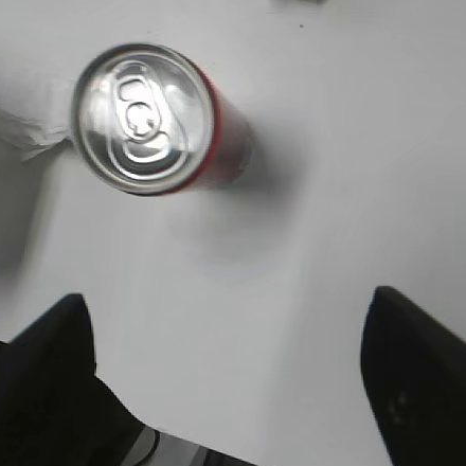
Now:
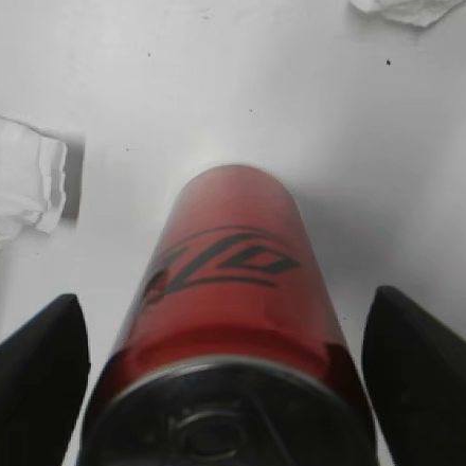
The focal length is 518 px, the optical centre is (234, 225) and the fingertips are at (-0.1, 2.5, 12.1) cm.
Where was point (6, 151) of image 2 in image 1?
[59, 96]
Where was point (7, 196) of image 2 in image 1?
[58, 119]
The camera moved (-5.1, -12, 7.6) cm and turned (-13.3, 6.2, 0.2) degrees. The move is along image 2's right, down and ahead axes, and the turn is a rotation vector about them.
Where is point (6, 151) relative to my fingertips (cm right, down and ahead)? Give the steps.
In image 1: (59, 96)
Lens distortion: small
Without the rotation = (59, 96) rotated by (13.3, -6.2, -0.2) degrees = (-27, -51)
Parallax in y = -51 - 151 = -202 px
Pixels from centre = -51 - 225 = -276 px
Depth = (focal length × move down - pixels from centre × move ahead) / parallax = (518 × (-12) - (-276) × 7.6) / (-202) = (-6216 - (-2097.6)) / (-202) = -4118.4 / (-202) = 20.4 cm
Right of the camera = (x - centre x) × depth / focal length = (6 - 234) × 20.4 / 518 = -9.0 cm
Down from the camera = (y - centre y) × depth / focal length = (151 - 225) × 20.4 / 518 = -2.9 cm
Offset = (right, down, depth) - fingertips = (-9.0, -2.9, 20.4) - (-0.1, 2.5, 12.1) = (-8.9, -5.4, 8.3) cm
Would closing now pinch that exact spot? no
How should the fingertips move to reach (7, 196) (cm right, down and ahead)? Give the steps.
In image 1: (58, 119)
Lens distortion: small
Without the rotation = (58, 119) rotated by (13.3, -6.2, -0.2) degrees = (-26, -23)
Parallax in y = -23 - 196 = -219 px
Pixels from centre = -23 - 225 = -248 px
Depth = (focal length × move down - pixels from centre × move ahead) / parallax = (518 × (-12) - (-248) × 7.6) / (-219) = (-6216 - (-1884.8)) / (-219) = -4331.2 / (-219) = 19.8 cm
Right of the camera = (x - centre x) × depth / focal length = (7 - 234) × 19.8 / 518 = -8.7 cm
Down from the camera = (y - centre y) × depth / focal length = (196 - 225) × 19.8 / 518 = -1.1 cm
Offset = (right, down, depth) - fingertips = (-8.7, -1.1, 19.8) - (-0.1, 2.5, 12.1) = (-8.6, -3.6, 7.7) cm
Would closing now pinch that exact spot? no
